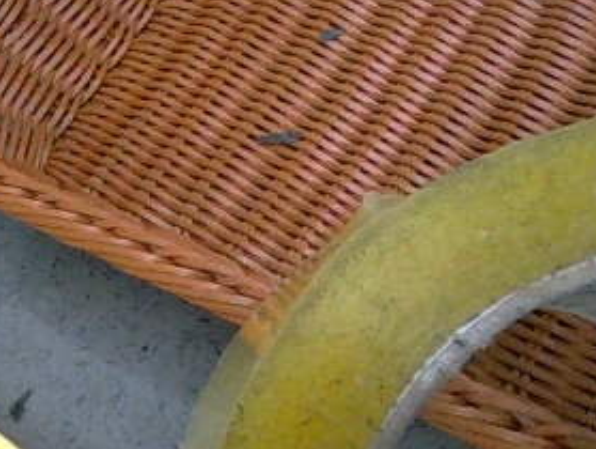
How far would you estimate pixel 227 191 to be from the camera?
12.92 inches

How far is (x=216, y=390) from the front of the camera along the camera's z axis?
0.313ft

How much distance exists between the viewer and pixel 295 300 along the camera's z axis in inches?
3.41

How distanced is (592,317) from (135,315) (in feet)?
0.67

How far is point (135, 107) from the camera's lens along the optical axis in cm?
35.8

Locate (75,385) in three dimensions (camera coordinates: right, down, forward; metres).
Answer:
(-0.081, 0.058, 0.299)

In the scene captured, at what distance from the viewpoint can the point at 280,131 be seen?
342 millimetres

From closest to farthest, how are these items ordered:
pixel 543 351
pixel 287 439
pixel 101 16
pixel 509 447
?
1. pixel 287 439
2. pixel 509 447
3. pixel 543 351
4. pixel 101 16

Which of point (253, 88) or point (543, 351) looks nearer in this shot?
point (543, 351)

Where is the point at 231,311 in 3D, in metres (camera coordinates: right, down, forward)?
(-0.019, 0.024, 0.237)

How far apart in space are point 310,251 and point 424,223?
0.731 feet

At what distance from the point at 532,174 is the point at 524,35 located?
28.1 cm

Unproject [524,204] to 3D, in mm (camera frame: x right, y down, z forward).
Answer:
(22, -2, 90)

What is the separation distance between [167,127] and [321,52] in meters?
0.07

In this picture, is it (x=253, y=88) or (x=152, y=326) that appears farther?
(x=253, y=88)

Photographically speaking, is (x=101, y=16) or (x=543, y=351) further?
(x=101, y=16)

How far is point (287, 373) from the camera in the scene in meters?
0.08

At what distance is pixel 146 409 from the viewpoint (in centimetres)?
29.2

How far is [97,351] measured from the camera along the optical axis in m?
0.31

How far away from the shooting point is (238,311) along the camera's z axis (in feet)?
0.77

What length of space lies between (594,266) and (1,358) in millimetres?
263

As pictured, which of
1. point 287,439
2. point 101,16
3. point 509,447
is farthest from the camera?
point 101,16
